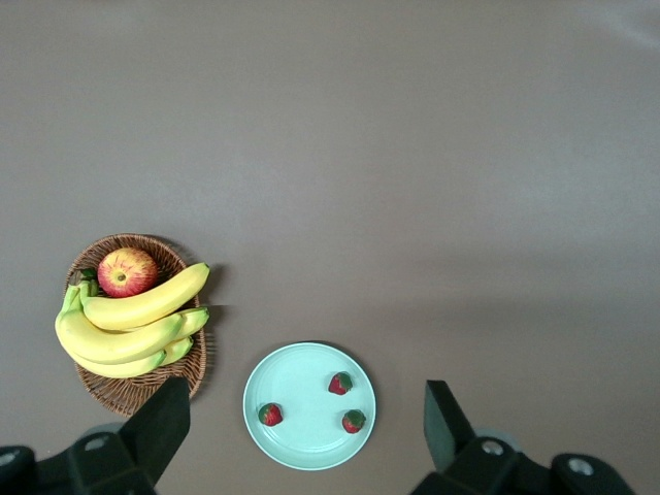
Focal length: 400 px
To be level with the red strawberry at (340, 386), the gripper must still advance 40.9 cm.
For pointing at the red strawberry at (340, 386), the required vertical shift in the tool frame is down.
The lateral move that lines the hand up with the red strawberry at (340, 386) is 2.1 cm right.
